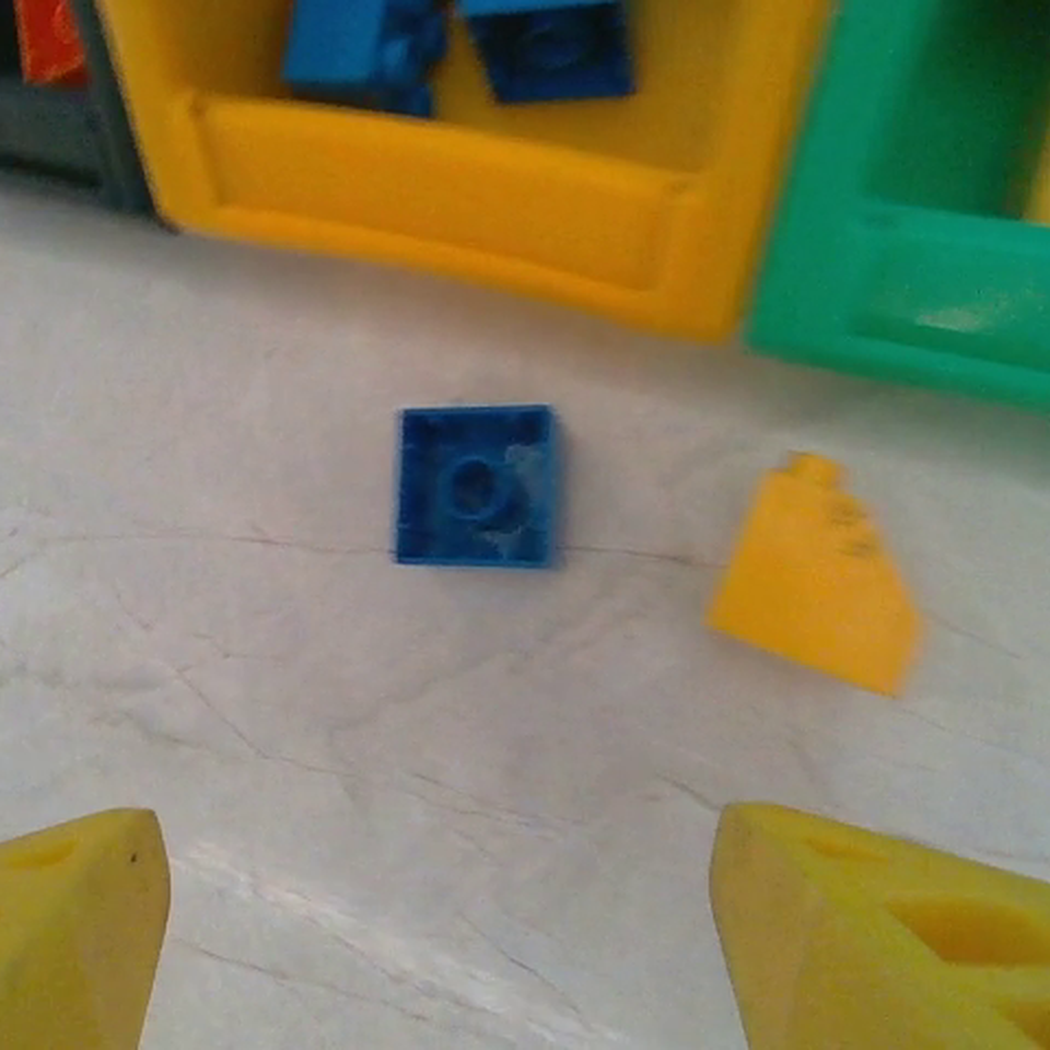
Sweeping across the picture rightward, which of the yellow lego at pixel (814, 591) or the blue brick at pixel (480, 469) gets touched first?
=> the blue brick
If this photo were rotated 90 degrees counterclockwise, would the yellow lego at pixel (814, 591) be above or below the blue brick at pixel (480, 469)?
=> above
